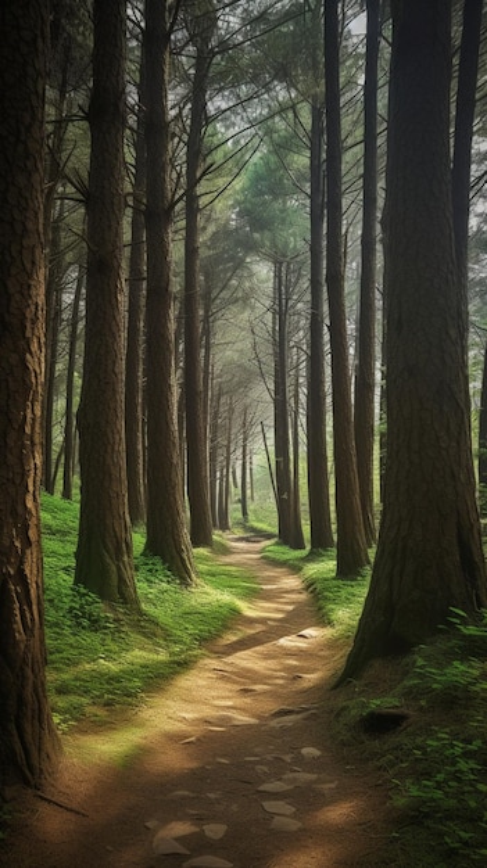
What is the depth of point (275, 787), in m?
3.475
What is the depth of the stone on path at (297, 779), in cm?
359.8
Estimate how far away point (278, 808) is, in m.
3.178
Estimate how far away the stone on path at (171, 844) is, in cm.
276.2
